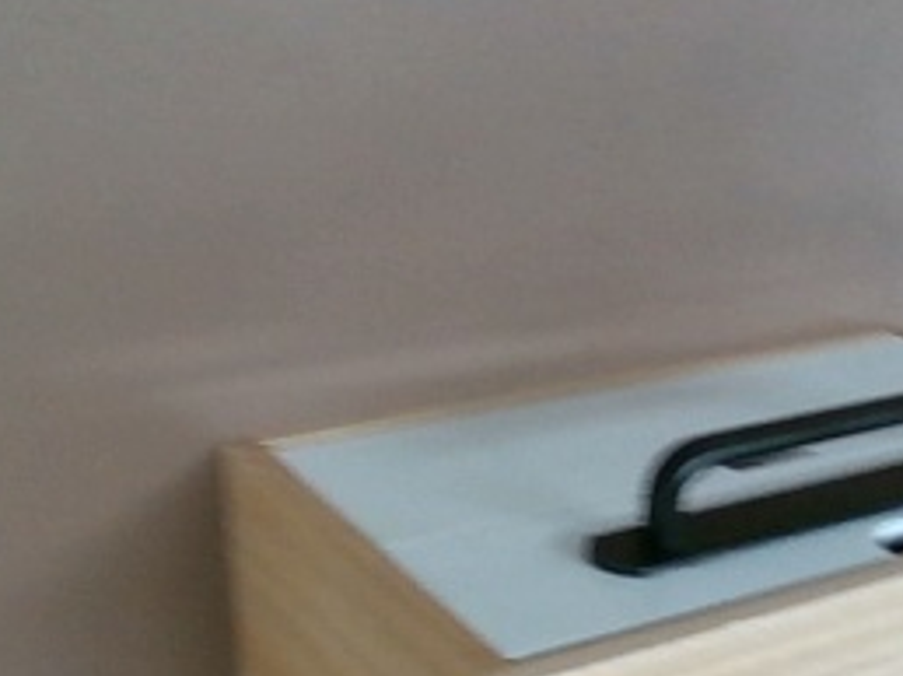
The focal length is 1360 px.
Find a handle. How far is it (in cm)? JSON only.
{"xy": [677, 537], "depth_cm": 41.6}
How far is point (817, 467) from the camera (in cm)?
47.3
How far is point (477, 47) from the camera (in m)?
0.500
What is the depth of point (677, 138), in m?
0.557
